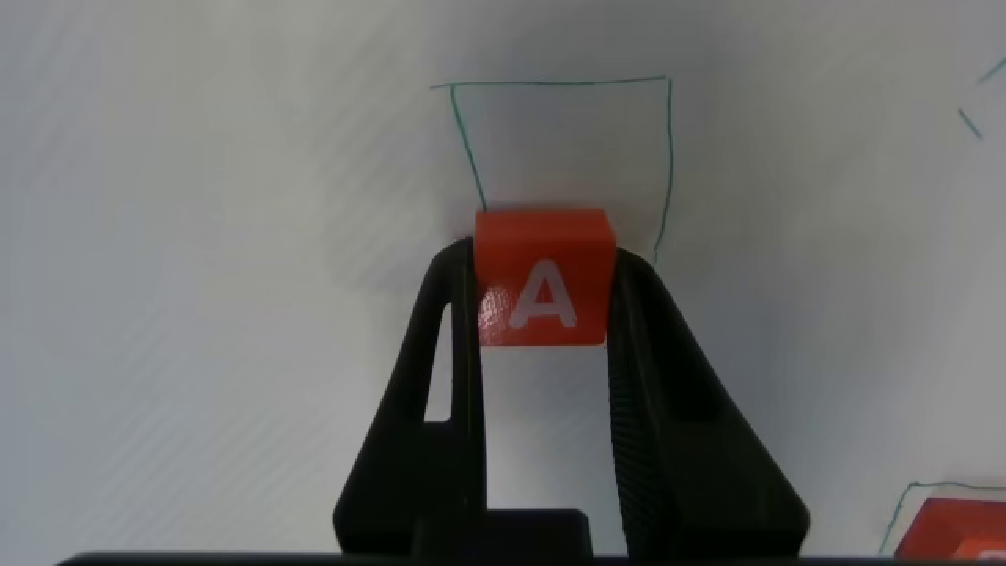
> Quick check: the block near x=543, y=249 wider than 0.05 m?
no
